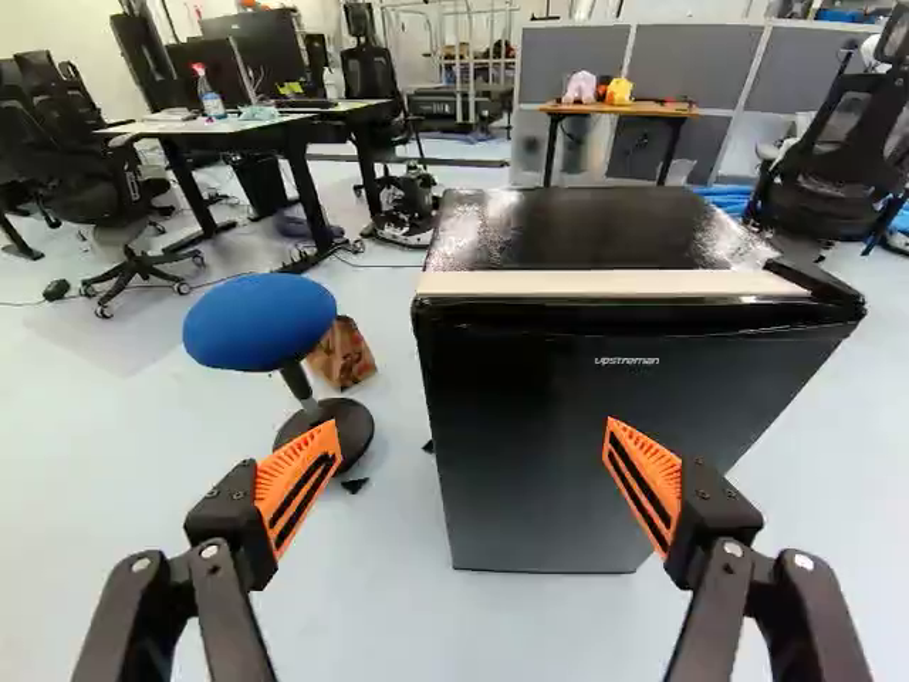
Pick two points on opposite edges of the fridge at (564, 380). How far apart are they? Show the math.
True span ≈ 45.2 cm
Opposite edges: (423, 380), (808, 380)
Span in the image = 808 − 423 = 385 px
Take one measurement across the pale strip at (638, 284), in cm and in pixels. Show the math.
True span ≈ 41.8 cm
Opposite edges: (418, 284), (796, 284)
Span in the image = 796 − 418 = 378 px
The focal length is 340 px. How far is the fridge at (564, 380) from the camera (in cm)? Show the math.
Depth = focal length × true span ÷ span in the image = 340 × 45.2 ÷ 385 = 39.9 cm
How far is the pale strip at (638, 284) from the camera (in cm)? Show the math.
Depth = focal length × true span ÷ span in the image = 340 × 41.8 ÷ 378 = 37.6 cm
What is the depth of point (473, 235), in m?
0.482
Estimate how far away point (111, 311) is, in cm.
190.9
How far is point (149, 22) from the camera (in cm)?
249.8
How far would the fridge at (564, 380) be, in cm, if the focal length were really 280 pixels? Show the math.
Depth = focal length × true span ÷ span in the image = 280 × 45.2 ÷ 385 = 32.9 cm
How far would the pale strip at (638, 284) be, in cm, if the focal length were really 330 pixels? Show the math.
Depth = focal length × true span ÷ span in the image = 330 × 41.8 ÷ 378 = 36.5 cm
